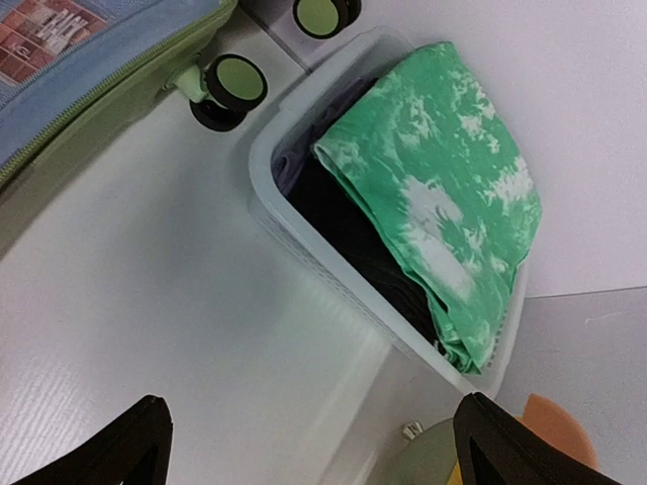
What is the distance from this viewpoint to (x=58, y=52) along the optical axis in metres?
0.204

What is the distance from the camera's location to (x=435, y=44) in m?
0.293

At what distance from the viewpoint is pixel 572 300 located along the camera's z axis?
456mm

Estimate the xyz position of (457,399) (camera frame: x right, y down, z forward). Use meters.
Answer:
(0.204, 0.227, 0.440)

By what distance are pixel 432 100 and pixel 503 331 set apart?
268mm

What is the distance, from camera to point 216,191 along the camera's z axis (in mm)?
289

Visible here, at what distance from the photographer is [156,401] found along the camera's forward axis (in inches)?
3.66

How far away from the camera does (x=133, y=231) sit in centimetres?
24.4

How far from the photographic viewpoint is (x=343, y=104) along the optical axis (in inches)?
10.69

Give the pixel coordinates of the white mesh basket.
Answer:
(268, 173)

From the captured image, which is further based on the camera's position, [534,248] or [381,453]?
[534,248]

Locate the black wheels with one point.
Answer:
(235, 83)

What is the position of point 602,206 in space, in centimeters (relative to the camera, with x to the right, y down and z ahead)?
(35.7, -4.5, 33.1)

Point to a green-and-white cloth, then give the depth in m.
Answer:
[435, 173], 0.288 m

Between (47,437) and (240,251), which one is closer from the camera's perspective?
(47,437)

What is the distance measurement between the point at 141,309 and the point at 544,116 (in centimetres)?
42.9

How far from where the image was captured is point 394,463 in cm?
32.9

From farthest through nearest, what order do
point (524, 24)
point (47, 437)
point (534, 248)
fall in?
point (534, 248) → point (524, 24) → point (47, 437)

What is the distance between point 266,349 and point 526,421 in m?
0.221

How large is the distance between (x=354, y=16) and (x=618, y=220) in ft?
1.326

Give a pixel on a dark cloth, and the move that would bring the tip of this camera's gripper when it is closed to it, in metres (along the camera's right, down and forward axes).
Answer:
[344,222], offset (0.021, -0.067, 0.162)
